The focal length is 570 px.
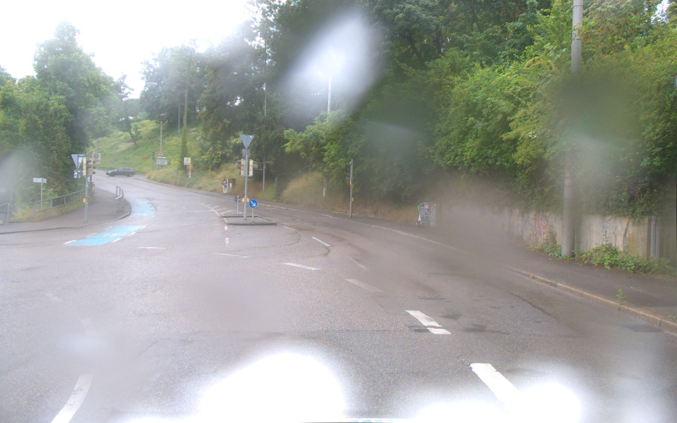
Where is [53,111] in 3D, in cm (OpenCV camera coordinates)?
(-1666, -527, 3260)

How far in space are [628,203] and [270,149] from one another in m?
41.1

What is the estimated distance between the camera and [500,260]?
1456 centimetres

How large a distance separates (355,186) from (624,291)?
26.7 m

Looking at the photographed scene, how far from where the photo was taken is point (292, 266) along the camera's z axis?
13.2 metres

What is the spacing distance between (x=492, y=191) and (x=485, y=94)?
405 cm

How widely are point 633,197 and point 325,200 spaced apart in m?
29.6

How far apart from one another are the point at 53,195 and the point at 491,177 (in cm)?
2555

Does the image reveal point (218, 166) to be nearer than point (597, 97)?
No

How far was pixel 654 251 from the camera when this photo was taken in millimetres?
12387

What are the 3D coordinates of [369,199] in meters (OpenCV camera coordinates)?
(1.59, -0.53, 35.85)

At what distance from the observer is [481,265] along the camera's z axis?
46.2ft

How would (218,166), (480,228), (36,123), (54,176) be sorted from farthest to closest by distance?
(218,166)
(54,176)
(36,123)
(480,228)

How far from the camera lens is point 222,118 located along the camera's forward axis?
173 feet

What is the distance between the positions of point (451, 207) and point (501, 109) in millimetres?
8235

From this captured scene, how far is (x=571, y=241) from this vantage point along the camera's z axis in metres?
15.2

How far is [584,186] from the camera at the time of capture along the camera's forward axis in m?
14.9

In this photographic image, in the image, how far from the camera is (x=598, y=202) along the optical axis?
1426 cm

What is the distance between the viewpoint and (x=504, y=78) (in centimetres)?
1857

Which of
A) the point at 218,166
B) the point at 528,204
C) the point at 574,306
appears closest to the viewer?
the point at 574,306

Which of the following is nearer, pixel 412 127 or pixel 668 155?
pixel 668 155

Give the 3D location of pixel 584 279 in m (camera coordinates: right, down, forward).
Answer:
(4.73, 1.34, 11.21)

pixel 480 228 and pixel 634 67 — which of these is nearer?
pixel 634 67
